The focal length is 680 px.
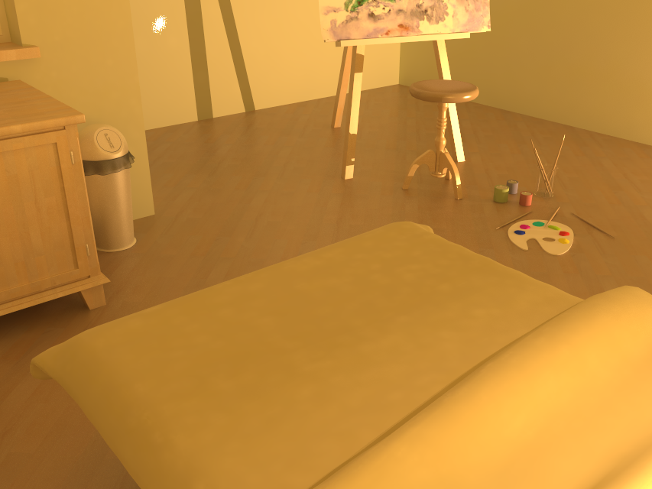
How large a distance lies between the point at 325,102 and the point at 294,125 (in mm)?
705

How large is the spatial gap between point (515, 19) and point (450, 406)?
427cm

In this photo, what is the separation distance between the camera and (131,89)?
3026 millimetres

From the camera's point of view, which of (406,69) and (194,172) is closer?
(194,172)

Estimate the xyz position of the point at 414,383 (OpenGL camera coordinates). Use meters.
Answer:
(0.18, -0.29, -1.41)

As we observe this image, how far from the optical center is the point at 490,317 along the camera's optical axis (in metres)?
1.63

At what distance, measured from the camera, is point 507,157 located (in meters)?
4.10

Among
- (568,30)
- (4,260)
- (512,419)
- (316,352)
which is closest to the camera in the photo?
(512,419)

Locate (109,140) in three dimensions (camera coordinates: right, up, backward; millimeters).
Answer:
(-877, 424, -2772)

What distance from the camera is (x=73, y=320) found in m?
2.44

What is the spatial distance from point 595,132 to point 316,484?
4.09m

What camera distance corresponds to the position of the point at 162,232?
3.12 metres

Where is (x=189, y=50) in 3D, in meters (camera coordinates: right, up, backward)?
(-0.93, 1.32, -4.64)

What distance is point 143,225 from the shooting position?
3.19 meters

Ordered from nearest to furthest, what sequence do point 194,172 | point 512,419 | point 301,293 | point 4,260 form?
point 512,419, point 301,293, point 4,260, point 194,172

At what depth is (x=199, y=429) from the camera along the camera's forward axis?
1.28m

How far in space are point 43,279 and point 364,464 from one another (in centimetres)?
162

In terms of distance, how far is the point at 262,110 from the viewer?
5.13 meters

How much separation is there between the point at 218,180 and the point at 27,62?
1.24m

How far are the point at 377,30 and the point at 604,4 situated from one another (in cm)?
175

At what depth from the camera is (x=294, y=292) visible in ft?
5.75

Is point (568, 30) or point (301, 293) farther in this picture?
point (568, 30)

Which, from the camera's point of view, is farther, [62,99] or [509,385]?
[62,99]
